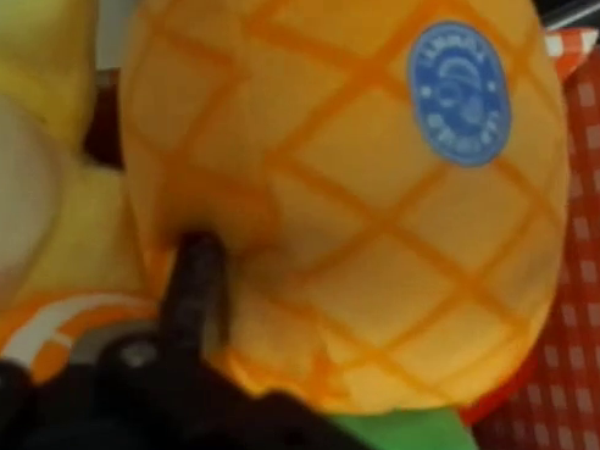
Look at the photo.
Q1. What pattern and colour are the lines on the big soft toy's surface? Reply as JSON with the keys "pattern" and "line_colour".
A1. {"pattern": "criss-cross diamonds", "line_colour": "orange"}

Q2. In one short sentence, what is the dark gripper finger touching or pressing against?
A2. The dark gripper finger is against the plush pineapple.

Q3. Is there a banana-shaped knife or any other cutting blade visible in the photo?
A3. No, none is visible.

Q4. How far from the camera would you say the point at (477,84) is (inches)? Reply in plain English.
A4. The point at (477,84) sits about 6.2 in away.

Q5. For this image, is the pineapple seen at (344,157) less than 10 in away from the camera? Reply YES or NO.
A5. YES

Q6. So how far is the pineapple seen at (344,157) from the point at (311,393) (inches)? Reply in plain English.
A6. Around 1.7 in.

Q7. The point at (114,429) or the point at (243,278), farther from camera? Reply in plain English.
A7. It would be the point at (243,278).

